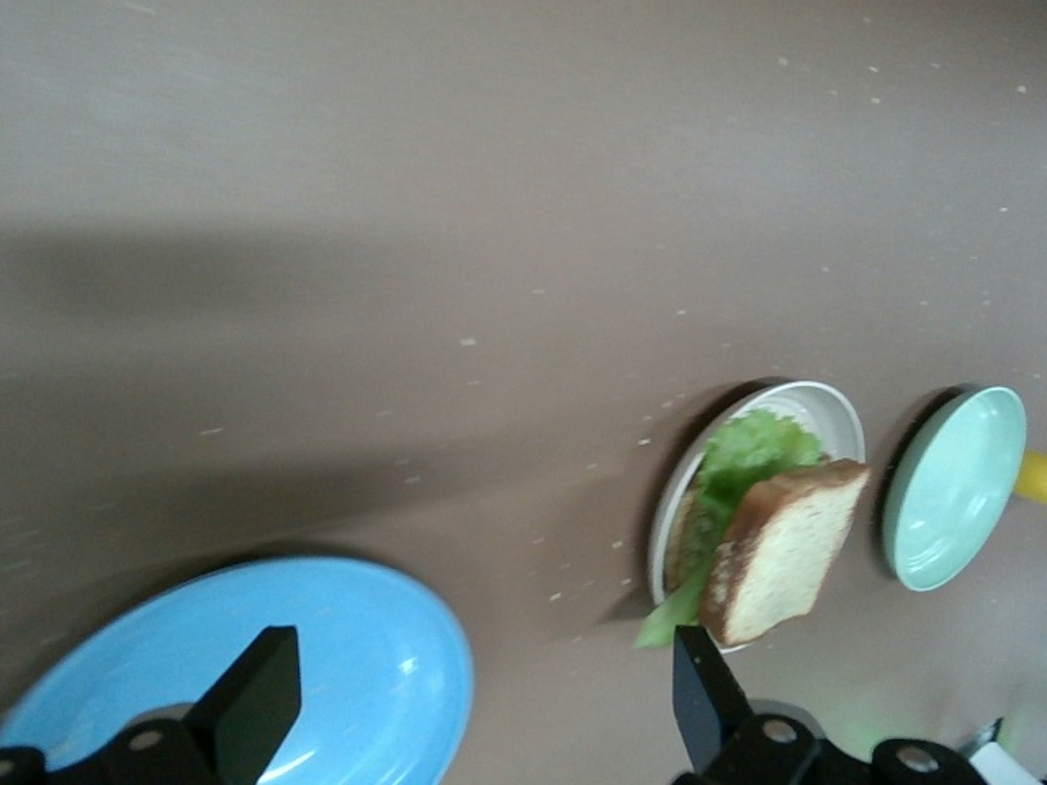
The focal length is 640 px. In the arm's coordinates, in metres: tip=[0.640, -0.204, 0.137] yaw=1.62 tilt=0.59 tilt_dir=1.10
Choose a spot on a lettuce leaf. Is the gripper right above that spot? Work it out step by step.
Lettuce leaf: at (758, 445)
Where the gripper would land: (339, 438)
Offset right in the picture ≈ 0.234 m
Offset up in the picture ≈ -0.048 m
Picture right, in the arm's axes = (cos(yaw), sin(yaw)) = (cos(1.62), sin(1.62)) = (-0.049, 0.999)
Picture up, in the arm's axes = (-sin(yaw), cos(yaw)) = (-0.999, -0.049)
Move = offset right · picture right + offset up · picture up = 0.234 · (-0.049, 0.999) + (-0.048) · (-0.999, -0.049) = (0.036, 0.236) m
Target = tip + move = (0.640, -0.204) + (0.036, 0.236) = (0.676, 0.032) m
Length of the move = √(0.036² + 0.236²) = 0.239 m
Lined up (within 0.02 m)? 0.239 ≥ 0.02, so no
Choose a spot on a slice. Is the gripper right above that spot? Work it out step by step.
Slice: at (790, 524)
Where the gripper would land: (339, 438)
Offset right in the picture ≈ 0.216 m
Offset up in the picture ≈ -0.074 m
Picture right, in the arm's axes = (cos(yaw), sin(yaw)) = (cos(1.62), sin(1.62)) = (-0.049, 0.999)
Picture up, in the arm's axes = (-sin(yaw), cos(yaw)) = (-0.999, -0.049)
Move = offset right · picture right + offset up · picture up = 0.216 · (-0.049, 0.999) + (-0.074) · (-0.999, -0.049) = (0.063, 0.219) m
Target = tip + move = (0.640, -0.204) + (0.063, 0.219) = (0.703, 0.015) m
Length of the move = √(0.063² + 0.219²) = 0.228 m
Lined up (within 0.02 m)? 0.228 ≥ 0.02, so no
